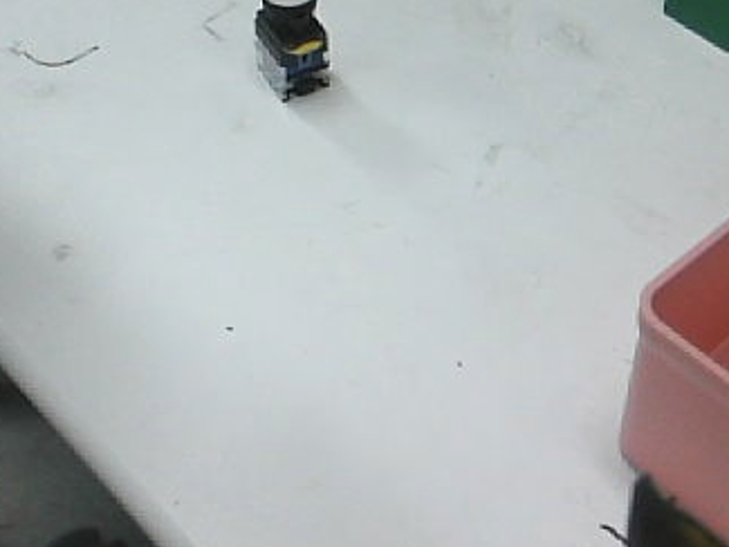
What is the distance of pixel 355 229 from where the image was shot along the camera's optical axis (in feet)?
1.795

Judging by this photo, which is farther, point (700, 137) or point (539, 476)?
point (700, 137)

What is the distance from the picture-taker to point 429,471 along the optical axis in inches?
18.29

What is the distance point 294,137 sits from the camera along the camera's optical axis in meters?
0.584

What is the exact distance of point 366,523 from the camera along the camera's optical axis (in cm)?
44.9

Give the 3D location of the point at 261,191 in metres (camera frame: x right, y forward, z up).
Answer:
(-0.052, 0.560, 0.041)

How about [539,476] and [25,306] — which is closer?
[539,476]

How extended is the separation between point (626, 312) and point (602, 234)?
0.049 meters

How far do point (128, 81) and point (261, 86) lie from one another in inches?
2.85

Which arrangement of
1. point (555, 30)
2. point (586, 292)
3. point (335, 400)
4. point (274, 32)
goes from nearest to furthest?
point (335, 400) < point (586, 292) < point (274, 32) < point (555, 30)

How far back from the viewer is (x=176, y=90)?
0.605 meters

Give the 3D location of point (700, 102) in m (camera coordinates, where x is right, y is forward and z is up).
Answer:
(0.182, 0.606, 0.093)

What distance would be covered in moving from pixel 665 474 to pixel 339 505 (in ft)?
0.437

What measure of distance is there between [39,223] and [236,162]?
10.4 centimetres

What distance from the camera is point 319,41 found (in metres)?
0.581

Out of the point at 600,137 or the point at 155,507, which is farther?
the point at 600,137

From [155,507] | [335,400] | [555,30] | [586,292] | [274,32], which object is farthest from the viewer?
[555,30]

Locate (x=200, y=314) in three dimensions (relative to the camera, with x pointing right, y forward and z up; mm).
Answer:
(-76, 512, -19)

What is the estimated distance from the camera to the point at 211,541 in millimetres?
442

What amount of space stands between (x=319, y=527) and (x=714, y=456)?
0.157 m

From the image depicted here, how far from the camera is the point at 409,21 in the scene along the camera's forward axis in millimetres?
646

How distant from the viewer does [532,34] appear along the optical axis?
25.14 inches

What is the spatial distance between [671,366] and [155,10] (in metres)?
0.388
